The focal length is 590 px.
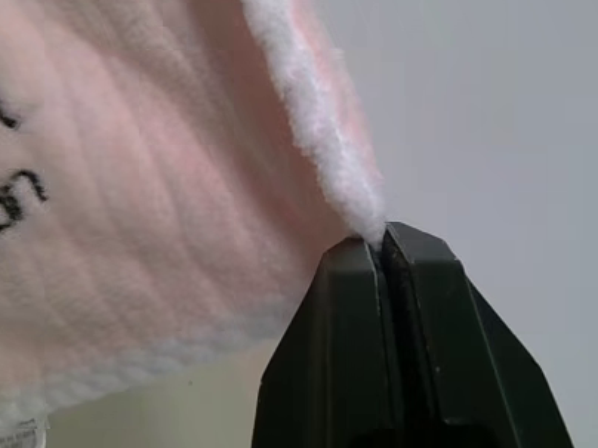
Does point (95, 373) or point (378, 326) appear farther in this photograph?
point (95, 373)

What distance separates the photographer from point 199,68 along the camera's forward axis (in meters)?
0.11

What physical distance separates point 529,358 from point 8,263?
107 millimetres

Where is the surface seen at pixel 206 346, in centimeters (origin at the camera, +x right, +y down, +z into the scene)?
(-1.9, 2.5, 11.9)

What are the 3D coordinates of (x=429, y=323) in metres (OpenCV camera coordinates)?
(0.016, 0.012, 0.070)

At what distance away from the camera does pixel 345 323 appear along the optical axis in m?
0.07

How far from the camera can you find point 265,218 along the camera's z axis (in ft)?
0.36

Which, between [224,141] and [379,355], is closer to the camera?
[379,355]

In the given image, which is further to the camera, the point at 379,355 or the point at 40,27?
the point at 40,27

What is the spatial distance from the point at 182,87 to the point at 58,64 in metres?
0.03

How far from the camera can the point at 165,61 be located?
112 millimetres

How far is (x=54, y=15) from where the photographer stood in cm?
11.9

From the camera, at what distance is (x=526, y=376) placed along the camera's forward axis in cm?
6.6

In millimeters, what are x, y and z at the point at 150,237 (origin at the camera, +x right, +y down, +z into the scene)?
(-29, 3, 115)

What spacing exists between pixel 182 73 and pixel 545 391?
8.3 cm

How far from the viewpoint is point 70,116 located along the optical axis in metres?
0.12

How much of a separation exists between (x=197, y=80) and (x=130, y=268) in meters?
0.04

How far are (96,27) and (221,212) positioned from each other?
0.147 ft

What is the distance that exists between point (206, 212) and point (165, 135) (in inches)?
0.68

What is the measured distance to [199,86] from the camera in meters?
0.11

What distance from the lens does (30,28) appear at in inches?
4.72
